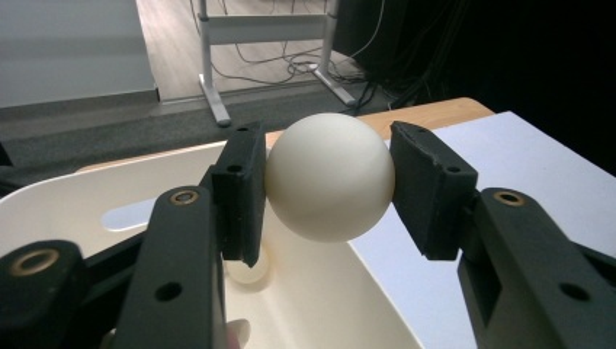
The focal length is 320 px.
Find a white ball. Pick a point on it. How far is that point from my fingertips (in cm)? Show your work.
Where the fingertips would meet: at (321, 160), depth ≈ 10.8 cm
White ball: at (330, 163), depth ≈ 10.1 cm
Ahead = object depth − fingertip depth = 10.1 − 10.8 = -0.7 cm
Right of the fingertips ≈ 0.3 cm
Down from the fingertips ≈ 0.1 cm
Straight-line distance = √(ahead² + right² + down²) = √((-0.7)² + 0.3² + 0.1²) = 0.8 cm
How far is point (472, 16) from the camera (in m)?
1.428
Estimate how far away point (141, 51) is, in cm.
154.6
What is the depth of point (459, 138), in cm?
56.6
